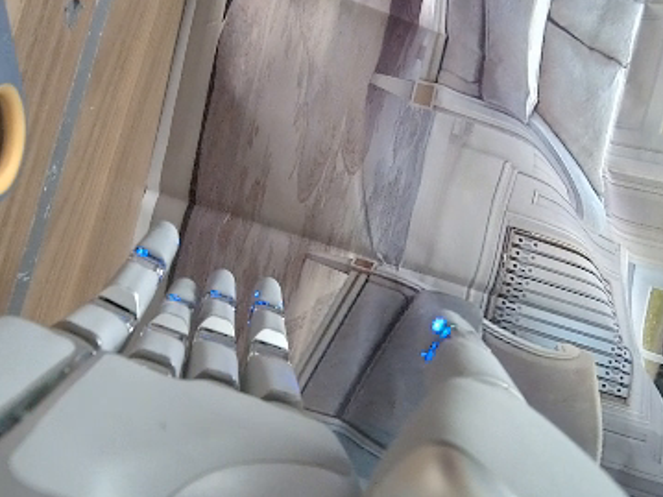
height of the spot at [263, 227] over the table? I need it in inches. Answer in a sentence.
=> Its height is 5.5 inches.
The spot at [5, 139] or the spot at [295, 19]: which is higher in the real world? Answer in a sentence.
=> The spot at [295, 19] is higher.
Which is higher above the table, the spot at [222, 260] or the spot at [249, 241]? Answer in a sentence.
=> It's the spot at [249, 241].
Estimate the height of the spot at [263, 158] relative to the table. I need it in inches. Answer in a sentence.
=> Its height is 4.8 inches.
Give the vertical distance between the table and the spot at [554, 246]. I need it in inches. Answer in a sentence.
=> Its height is 17.8 inches.
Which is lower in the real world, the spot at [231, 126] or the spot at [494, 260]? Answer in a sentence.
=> It's the spot at [231, 126].
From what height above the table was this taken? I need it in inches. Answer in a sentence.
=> The camera is at 4.9 inches.
